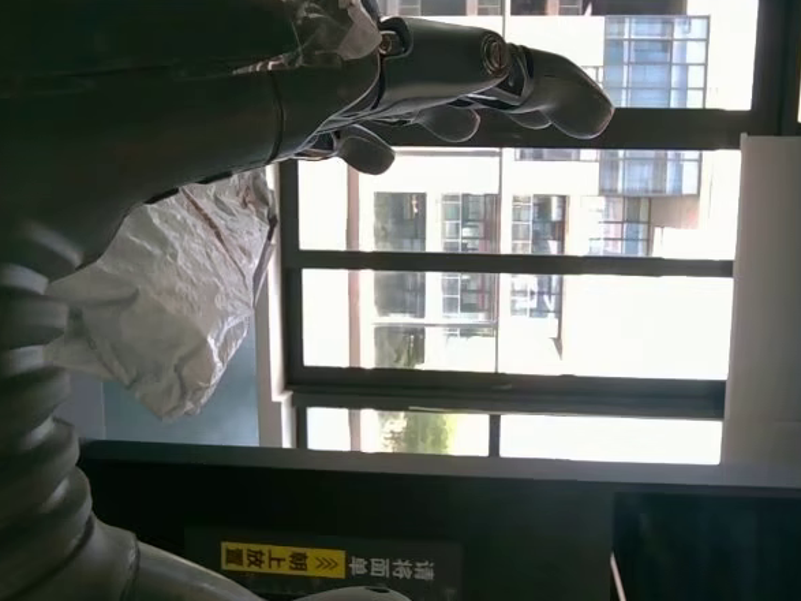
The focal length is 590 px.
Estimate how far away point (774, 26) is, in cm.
184.2
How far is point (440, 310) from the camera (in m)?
2.132
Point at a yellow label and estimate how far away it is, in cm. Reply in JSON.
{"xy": [254, 559], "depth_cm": 39.8}
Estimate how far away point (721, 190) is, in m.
1.952
